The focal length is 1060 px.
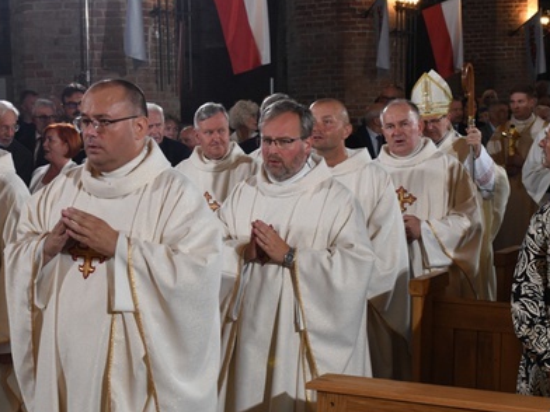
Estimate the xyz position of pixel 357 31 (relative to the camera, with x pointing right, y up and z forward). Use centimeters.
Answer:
(116, 247, 1513)

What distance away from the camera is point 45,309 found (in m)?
4.25

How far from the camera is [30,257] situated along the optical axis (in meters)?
4.28

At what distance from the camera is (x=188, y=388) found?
4182 mm

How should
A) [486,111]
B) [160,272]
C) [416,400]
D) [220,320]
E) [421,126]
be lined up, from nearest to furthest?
[416,400] < [160,272] < [220,320] < [421,126] < [486,111]

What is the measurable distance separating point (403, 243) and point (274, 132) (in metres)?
1.28

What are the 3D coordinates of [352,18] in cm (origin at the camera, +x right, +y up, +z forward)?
(110, 265, 1512)

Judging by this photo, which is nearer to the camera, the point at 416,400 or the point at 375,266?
the point at 416,400

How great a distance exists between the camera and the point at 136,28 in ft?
35.1

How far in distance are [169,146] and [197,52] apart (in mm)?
12824

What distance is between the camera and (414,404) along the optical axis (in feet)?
11.3

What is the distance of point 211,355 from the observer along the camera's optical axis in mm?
4303

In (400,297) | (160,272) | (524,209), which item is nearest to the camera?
(160,272)

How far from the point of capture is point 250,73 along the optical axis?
22298 millimetres

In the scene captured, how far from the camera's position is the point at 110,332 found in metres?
4.13

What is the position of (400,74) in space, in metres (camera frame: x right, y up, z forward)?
(1.88, 1.96, 16.03)

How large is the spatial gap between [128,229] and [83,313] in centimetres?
39

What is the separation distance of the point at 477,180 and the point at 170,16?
510 centimetres

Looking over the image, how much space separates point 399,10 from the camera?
15696 millimetres

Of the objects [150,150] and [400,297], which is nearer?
[150,150]

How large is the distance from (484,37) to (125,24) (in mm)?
10786

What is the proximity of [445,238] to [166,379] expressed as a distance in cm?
313

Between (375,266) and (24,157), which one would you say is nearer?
(375,266)
